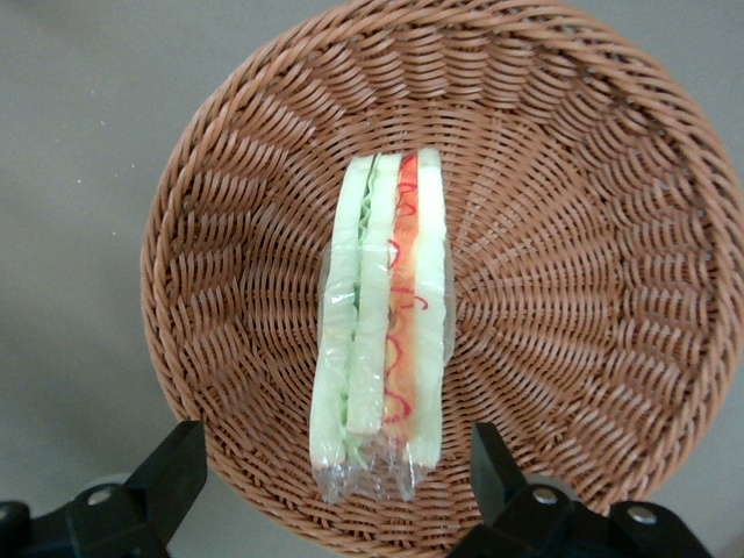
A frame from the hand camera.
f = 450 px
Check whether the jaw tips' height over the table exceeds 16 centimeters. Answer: No.
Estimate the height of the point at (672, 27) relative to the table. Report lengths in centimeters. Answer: Approx. 0.0 centimeters.
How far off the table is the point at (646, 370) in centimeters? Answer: Approx. 3.5 centimeters.
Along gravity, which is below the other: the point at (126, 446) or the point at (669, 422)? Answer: The point at (126, 446).
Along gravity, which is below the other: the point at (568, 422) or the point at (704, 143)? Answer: The point at (568, 422).
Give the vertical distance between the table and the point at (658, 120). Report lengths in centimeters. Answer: Approx. 5.8 centimeters.
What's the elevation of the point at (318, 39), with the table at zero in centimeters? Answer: Approx. 5.9 centimeters.
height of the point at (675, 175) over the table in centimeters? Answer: Approx. 4.8 centimeters.
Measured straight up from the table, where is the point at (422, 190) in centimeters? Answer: Approx. 6.2 centimeters.
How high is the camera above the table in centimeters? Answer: Approx. 26.8 centimeters.
